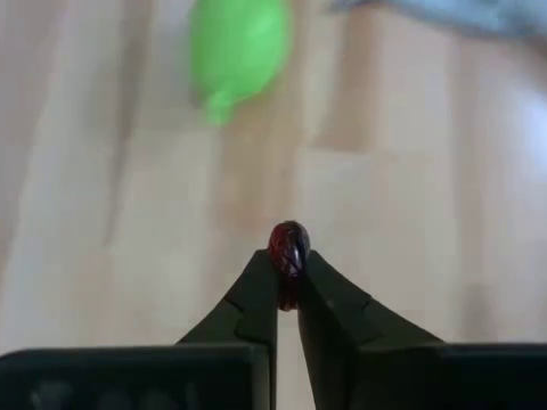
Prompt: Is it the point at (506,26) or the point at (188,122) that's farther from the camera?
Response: Farther: the point at (506,26)

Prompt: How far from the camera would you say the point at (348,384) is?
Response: Estimated at 6.5 centimeters.

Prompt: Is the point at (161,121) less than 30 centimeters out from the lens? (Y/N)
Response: Y

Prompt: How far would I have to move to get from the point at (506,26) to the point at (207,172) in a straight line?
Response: Around 20.1 centimeters, point to point.

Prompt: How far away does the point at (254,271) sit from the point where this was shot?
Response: The camera is 8.9 centimeters from the point at (254,271).

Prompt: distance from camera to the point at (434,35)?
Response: The depth is 22.1 centimeters.

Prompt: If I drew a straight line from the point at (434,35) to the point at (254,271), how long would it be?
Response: I get 20.1 centimeters.

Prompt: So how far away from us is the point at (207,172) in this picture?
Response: Roughly 18.6 centimeters.

